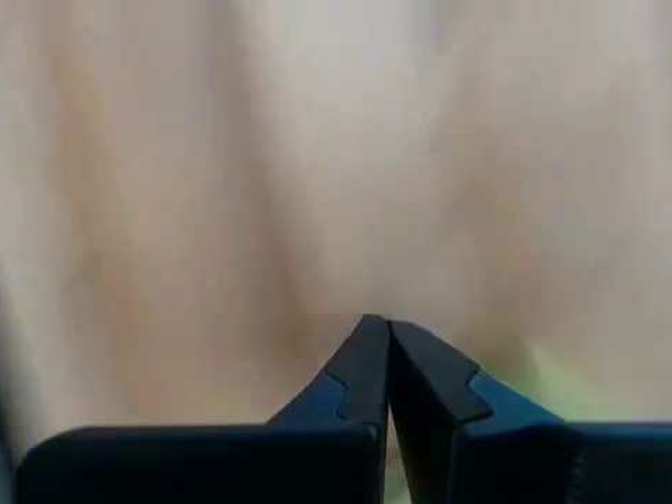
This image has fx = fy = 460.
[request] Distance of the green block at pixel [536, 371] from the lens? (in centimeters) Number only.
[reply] 10.0
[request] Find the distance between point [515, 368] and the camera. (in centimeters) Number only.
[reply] 10.1
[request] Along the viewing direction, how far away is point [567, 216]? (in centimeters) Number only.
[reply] 9.5
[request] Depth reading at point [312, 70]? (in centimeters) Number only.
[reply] 10.0
